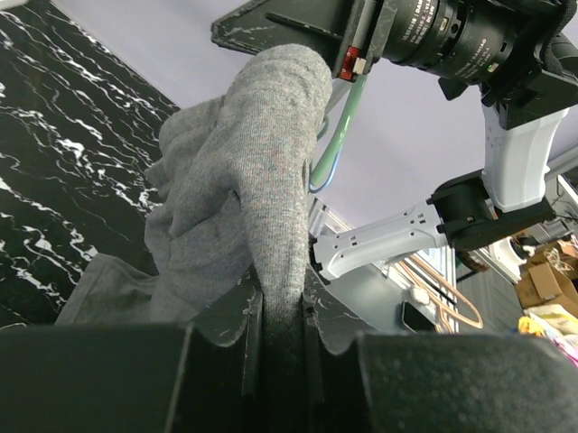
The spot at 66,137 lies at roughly 58.8cm from the camera.
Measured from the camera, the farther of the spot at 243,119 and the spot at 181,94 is the spot at 181,94.
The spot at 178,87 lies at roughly 80.5cm from the camera.
